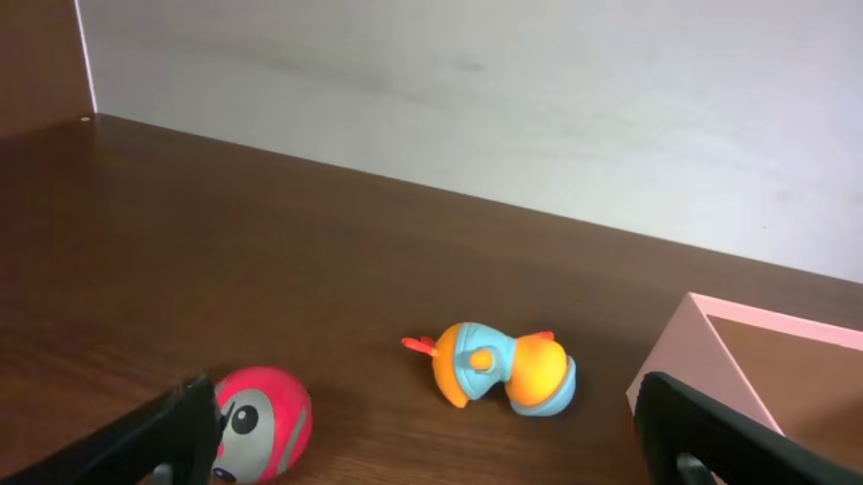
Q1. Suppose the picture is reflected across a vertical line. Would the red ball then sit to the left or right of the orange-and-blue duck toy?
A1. right

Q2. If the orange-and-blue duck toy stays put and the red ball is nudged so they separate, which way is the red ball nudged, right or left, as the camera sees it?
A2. left

